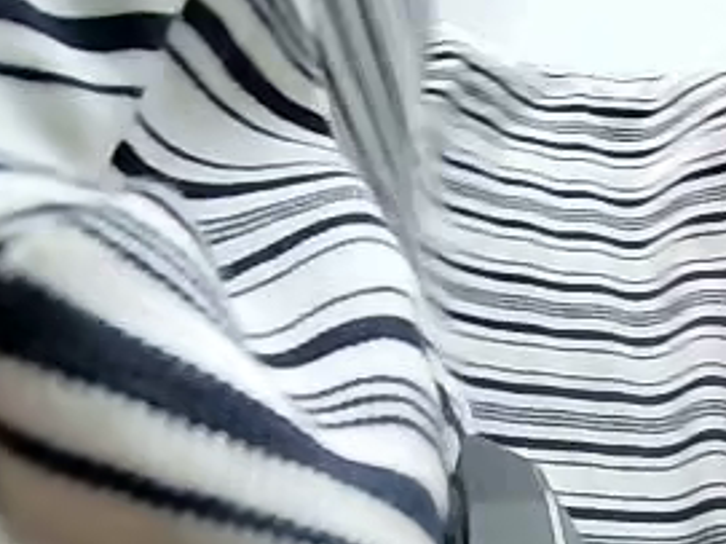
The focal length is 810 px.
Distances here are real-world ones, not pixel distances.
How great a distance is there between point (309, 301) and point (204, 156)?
19 millimetres

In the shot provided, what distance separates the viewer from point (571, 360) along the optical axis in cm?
22.6

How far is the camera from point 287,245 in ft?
0.286

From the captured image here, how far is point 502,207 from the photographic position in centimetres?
25.8

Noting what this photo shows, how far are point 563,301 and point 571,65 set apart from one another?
4.40 inches

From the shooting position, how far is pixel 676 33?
1.158 feet

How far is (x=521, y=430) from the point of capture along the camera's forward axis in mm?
207

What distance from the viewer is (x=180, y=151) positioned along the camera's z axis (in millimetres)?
87

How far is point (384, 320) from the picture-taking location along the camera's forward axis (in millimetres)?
82

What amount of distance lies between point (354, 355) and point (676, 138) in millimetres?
244

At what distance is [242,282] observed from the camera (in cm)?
8.2

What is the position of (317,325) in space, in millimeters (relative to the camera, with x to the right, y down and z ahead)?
(-4, 5, 79)

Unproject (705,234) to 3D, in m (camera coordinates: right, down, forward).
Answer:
(0.112, -0.012, 0.264)

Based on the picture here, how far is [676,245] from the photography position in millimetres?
262

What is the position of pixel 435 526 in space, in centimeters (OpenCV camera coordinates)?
(0.6, 2.0, 6.3)
